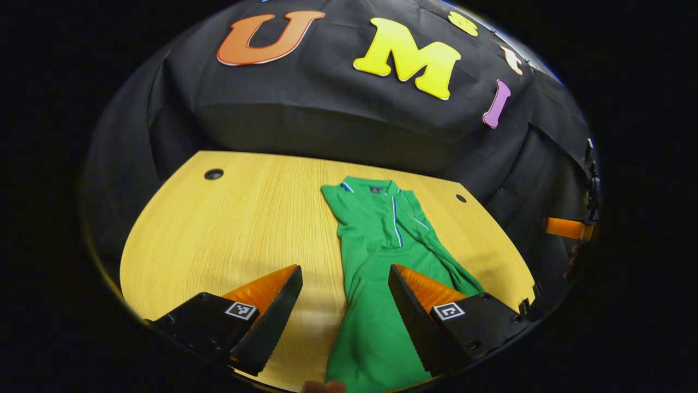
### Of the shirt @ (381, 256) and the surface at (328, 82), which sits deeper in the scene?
The surface at (328, 82) lies farther out.

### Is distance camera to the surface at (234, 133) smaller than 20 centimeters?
no

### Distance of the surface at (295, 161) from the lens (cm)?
47.5 centimeters, roughly.

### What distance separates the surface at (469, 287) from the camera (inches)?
It's roughly 8.8 inches from the lens.

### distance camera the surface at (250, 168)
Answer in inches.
About 15.6 inches.

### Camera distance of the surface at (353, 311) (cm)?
Close to 18.0 centimeters.

